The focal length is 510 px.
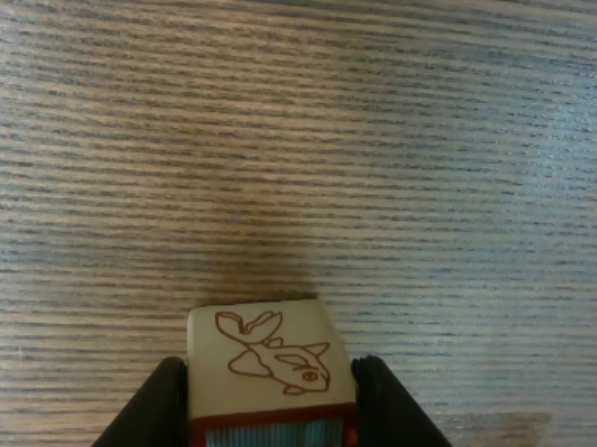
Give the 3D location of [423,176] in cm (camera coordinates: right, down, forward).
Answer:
(2.6, -1.0, 10.7)

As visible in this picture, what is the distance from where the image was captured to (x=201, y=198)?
0.099m

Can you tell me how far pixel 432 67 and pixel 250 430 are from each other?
74 mm

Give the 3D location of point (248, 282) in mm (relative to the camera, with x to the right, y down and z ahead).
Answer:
(-11, 13, 108)

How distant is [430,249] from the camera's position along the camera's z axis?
0.114 metres

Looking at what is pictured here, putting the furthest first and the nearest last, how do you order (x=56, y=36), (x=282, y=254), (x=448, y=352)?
1. (x=448, y=352)
2. (x=282, y=254)
3. (x=56, y=36)

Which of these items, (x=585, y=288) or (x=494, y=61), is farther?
(x=585, y=288)

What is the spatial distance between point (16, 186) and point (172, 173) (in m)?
0.029

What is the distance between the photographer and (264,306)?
0.109 m

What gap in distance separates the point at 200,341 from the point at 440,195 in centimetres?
5.8

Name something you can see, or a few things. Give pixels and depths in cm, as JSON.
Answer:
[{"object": "small wooden cube", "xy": [272, 354], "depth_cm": 9.6}]

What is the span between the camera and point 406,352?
12.5 centimetres

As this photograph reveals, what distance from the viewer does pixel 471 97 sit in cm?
10.2

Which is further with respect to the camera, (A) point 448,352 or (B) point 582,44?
(A) point 448,352

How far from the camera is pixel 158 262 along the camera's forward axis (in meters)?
0.102

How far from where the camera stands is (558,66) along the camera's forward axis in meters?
0.103

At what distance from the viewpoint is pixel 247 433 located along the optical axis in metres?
0.083

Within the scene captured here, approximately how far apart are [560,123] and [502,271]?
3.5 centimetres
